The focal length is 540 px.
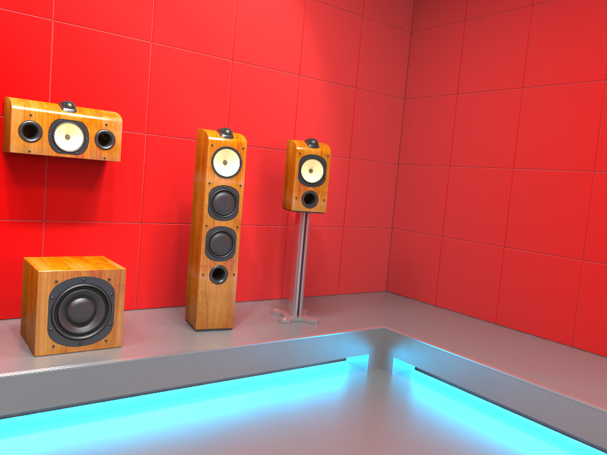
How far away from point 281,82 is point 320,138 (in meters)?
0.48

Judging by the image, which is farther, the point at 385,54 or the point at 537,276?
the point at 385,54

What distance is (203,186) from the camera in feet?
9.05

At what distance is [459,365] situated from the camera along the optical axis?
2.76m

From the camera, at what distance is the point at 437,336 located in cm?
309

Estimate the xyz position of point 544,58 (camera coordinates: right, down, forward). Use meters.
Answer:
(1.45, -1.02, 3.26)

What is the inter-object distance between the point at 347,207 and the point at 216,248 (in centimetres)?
143

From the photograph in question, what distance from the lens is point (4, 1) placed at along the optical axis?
8.39 feet

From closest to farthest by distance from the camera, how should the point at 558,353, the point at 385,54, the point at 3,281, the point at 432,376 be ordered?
1. the point at 3,281
2. the point at 558,353
3. the point at 432,376
4. the point at 385,54

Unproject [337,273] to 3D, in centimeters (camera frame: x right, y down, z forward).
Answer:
(25, 34, 398)

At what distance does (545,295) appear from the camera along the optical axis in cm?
323

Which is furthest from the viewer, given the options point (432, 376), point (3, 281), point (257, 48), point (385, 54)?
point (385, 54)

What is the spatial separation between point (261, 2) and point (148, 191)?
1.36 meters

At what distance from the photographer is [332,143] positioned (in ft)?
12.5

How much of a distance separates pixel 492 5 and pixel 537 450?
272 cm

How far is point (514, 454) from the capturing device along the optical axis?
228 centimetres

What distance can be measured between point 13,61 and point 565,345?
10.8ft

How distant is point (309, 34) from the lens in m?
3.59

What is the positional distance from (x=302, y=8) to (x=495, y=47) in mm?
1282

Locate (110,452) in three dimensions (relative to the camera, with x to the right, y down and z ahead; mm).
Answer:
(-720, 839, 2029)

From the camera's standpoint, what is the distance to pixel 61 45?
272cm

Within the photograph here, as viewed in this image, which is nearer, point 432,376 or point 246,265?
point 432,376

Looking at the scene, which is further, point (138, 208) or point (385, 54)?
point (385, 54)
